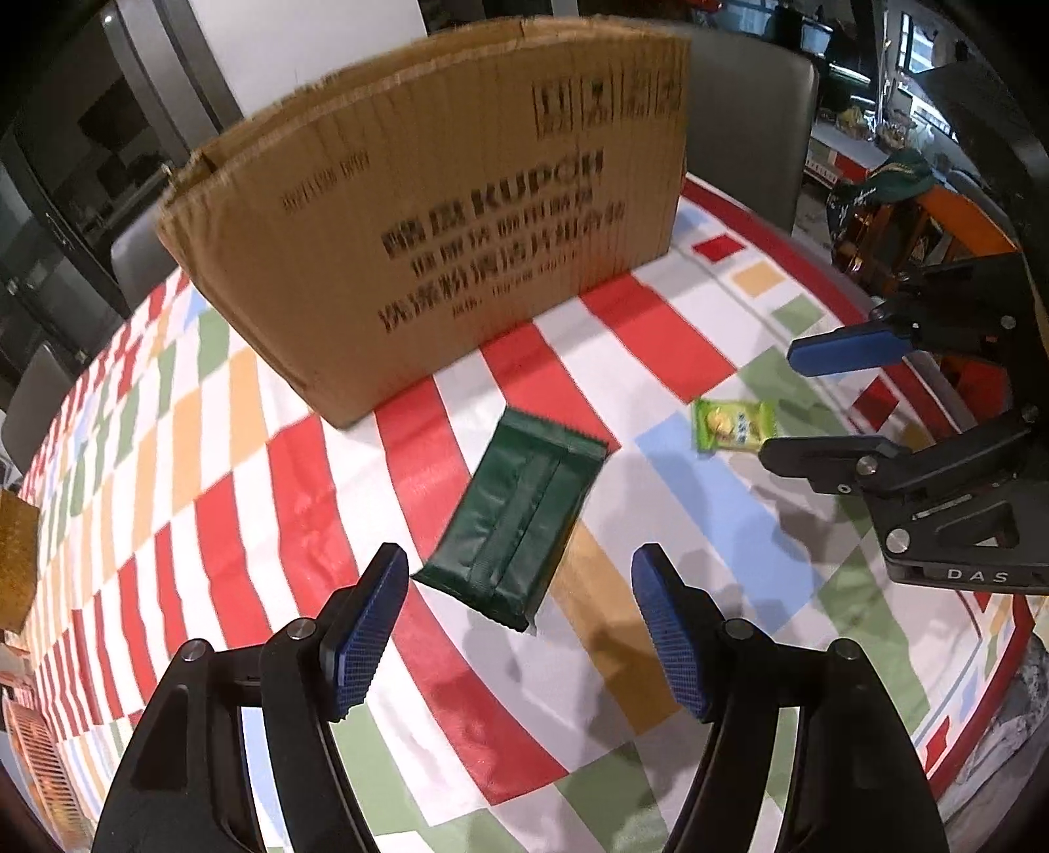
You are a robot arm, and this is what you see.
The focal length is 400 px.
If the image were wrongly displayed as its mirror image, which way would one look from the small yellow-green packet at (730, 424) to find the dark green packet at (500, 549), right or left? right
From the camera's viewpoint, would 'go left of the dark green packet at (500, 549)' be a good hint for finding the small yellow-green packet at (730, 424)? no
